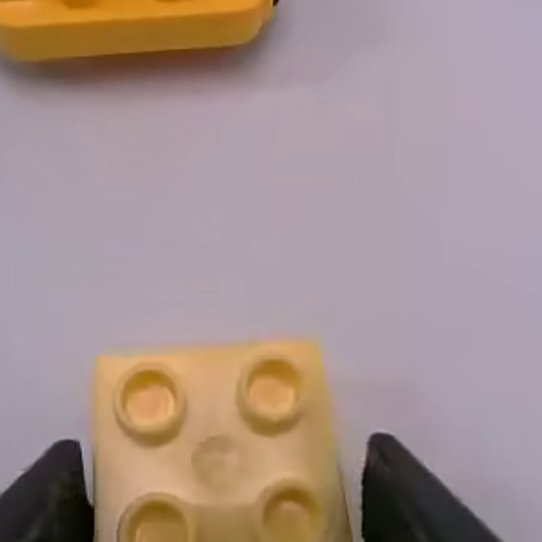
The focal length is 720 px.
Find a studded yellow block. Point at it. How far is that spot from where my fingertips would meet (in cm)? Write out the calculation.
Where the fingertips would meet: pixel (227, 479), depth ≈ 9.5 cm
Studded yellow block: pixel (222, 519), depth ≈ 8.5 cm
Forward = object depth − fingertip depth = 8.5 − 9.5 = -1.0 cm
Right of the fingertips ≈ -0.1 cm
Down from the fingertips ≈ 0.1 cm
Straight-line distance = √(forward² + right² + down²) = √((-1.0)² + (-0.1)² + 0.1²) = 1.0 cm
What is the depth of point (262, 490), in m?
0.086
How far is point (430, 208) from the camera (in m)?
0.133
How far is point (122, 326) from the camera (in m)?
0.120
